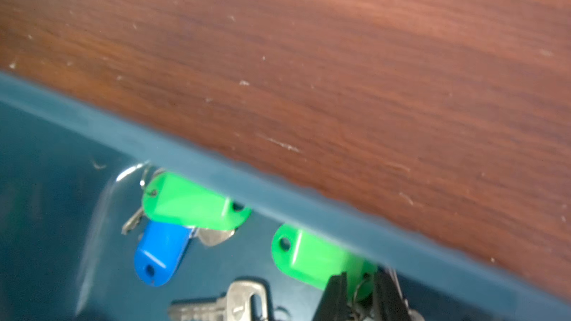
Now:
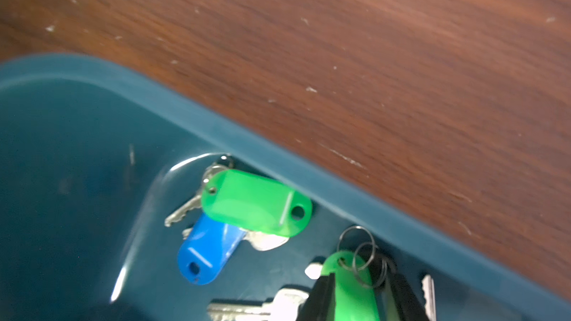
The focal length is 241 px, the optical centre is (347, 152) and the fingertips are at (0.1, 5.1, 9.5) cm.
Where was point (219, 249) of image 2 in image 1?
[171, 249]
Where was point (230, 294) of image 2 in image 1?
[186, 293]
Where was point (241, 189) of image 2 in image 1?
[181, 188]
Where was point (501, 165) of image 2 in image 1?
[436, 128]
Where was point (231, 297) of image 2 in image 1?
[188, 296]
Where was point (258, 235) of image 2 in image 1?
[205, 231]
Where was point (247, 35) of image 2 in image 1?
[181, 41]
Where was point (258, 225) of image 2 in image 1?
[200, 221]
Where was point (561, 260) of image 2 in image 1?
[510, 219]
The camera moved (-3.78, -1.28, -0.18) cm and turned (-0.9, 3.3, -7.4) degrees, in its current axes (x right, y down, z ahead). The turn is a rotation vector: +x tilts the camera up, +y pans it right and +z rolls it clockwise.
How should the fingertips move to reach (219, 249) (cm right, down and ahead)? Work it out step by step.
In image 1: (171, 249)
Lens distortion: small
With the camera's turn undone = (171, 249) rotated by (0.9, -3.3, 7.4) degrees = (138, 224)
Disparity in x = 138 - 219 = -81 px
Pixels from centre = 138 - 347 = -209 px
Depth = (focal length · move right - pixels from centre · move ahead) / disparity = (241 · (-3.78) - (-209) · (-0.18)) / (-81) = (-910.98 - 37.62) / (-81) = -948.6 / (-81) = 11.7 cm
Right of the camera ≈ -6.3 cm
Down from the camera ≈ 4.4 cm
Offset = (right, down, depth) - fingertips = (-6.3, 4.4, 11.7) - (0.1, 5.1, 9.5) = (-6.4, -0.7, 2.2) cm
If I closed now, would that point be between the fingertips? no
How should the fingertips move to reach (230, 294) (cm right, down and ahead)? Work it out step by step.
In image 1: (186, 293)
Lens distortion: small
With the camera's turn undone = (186, 293) rotated by (0.9, -3.3, 7.4) degrees = (149, 270)
Disparity in x = 149 - 230 = -81 px
Pixels from centre = 149 - 347 = -198 px
Depth = (focal length · move right - pixels from centre · move ahead) / disparity = (241 · (-3.78) - (-198) · (-0.18)) / (-81) = (-910.98 - 35.64) / (-81) = -946.62 / (-81) = 11.7 cm
Right of the camera ≈ -5.7 cm
Down from the camera ≈ 6.5 cm
Offset = (right, down, depth) - fingertips = (-5.7, 6.5, 11.7) - (0.1, 5.1, 9.5) = (-5.8, 1.4, 2.2) cm
If I closed now, would that point be between the fingertips? no
